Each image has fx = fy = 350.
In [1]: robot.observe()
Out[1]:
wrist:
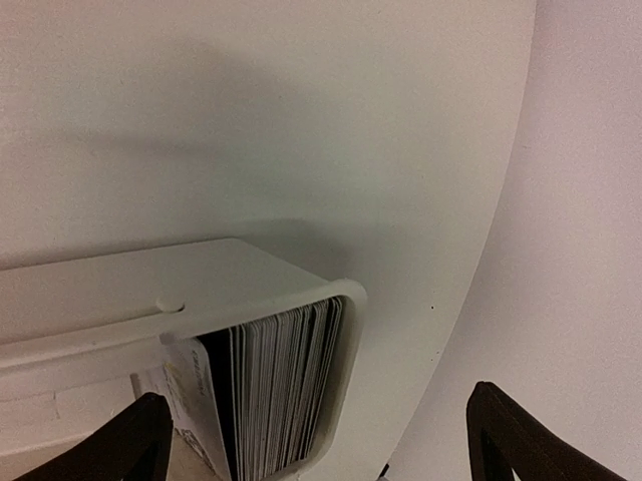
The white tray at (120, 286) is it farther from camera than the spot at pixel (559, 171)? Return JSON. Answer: {"result": false}
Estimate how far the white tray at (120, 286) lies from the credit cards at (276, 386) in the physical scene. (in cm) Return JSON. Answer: {"result_cm": 5.7}
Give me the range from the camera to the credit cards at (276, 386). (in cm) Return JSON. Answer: {"result_cm": 10.3}
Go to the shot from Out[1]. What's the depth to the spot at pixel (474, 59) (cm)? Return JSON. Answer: {"result_cm": 22.1}
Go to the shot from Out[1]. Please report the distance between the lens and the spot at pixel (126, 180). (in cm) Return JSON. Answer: {"result_cm": 10.6}
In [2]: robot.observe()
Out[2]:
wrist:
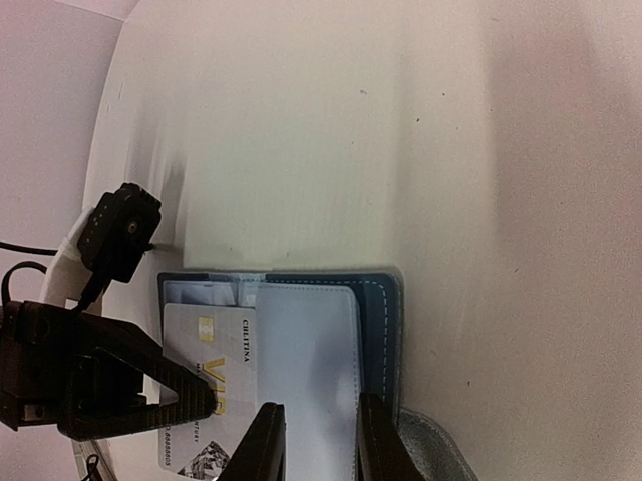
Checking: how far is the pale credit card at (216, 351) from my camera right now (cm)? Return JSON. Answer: {"result_cm": 14.2}
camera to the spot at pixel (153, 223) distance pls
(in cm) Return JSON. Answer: {"result_cm": 19.5}
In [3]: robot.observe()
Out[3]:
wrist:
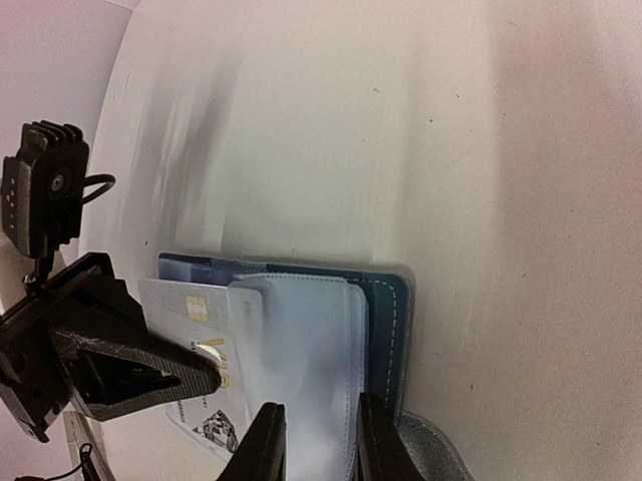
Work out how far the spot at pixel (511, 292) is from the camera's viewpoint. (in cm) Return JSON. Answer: {"result_cm": 7.6}
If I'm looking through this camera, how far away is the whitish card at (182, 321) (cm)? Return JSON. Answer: {"result_cm": 13.4}
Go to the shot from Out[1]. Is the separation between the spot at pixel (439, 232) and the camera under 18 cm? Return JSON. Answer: {"result": false}
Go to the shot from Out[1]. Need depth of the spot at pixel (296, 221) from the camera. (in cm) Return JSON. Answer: {"result_cm": 16.3}
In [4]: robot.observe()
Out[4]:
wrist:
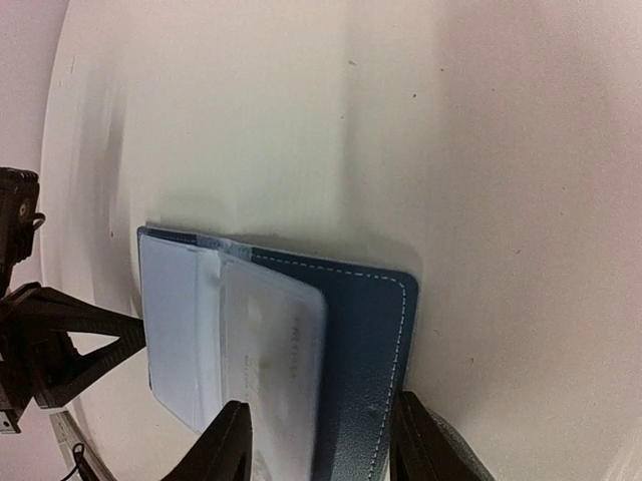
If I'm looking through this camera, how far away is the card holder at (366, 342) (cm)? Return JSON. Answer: {"result_cm": 10.0}
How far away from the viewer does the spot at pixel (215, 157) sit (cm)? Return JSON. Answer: {"result_cm": 14.3}
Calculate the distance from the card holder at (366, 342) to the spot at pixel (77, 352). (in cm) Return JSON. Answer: {"result_cm": 18.9}
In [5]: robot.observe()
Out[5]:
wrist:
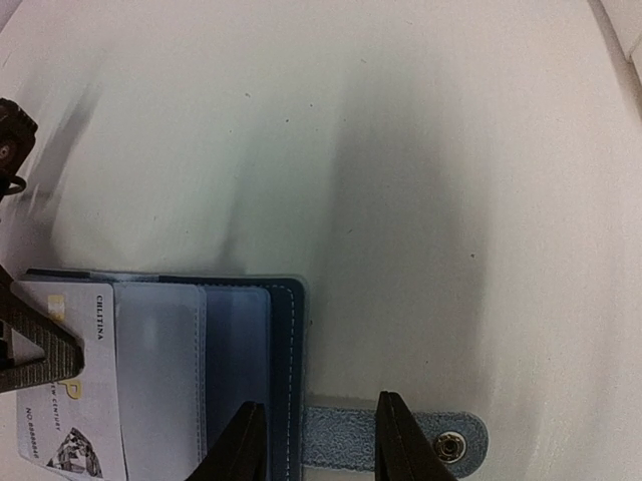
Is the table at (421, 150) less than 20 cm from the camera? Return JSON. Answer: {"result": true}
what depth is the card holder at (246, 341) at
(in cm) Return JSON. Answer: {"result_cm": 10.7}
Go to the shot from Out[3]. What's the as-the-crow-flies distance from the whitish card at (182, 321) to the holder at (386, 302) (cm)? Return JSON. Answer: {"result_cm": 8.6}
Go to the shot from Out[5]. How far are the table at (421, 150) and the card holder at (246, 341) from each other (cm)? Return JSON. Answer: {"result_cm": 8.8}
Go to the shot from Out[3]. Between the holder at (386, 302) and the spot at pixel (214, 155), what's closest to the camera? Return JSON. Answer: {"result": "holder at (386, 302)"}
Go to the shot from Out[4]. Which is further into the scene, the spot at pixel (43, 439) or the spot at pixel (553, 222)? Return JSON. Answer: {"result": "spot at pixel (43, 439)"}
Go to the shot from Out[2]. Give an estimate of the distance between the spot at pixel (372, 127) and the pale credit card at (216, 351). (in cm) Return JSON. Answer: {"result_cm": 11.1}
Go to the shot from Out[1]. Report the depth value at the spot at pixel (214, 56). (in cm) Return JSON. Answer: {"result_cm": 11.0}
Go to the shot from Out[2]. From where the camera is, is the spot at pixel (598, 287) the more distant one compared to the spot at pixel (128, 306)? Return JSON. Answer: {"result": false}
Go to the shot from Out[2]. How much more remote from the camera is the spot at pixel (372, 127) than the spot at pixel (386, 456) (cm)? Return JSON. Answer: {"result_cm": 4.4}
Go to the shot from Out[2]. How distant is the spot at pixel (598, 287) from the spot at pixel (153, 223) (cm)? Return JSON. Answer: {"result_cm": 21.3}
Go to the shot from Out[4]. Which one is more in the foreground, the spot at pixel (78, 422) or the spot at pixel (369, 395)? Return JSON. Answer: {"result": "spot at pixel (369, 395)"}
